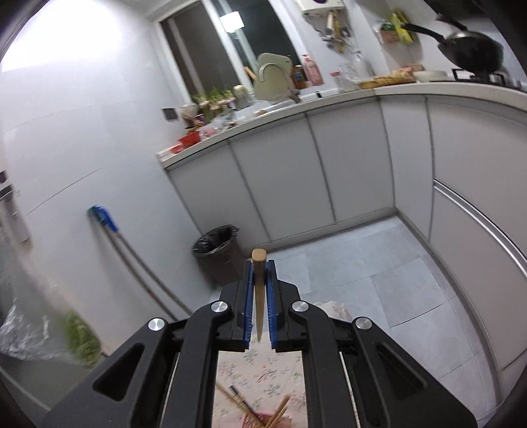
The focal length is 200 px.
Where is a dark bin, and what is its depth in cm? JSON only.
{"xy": [218, 254], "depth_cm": 97.6}
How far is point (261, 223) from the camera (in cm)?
117.7
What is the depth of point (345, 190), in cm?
103.3
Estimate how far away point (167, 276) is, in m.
0.845
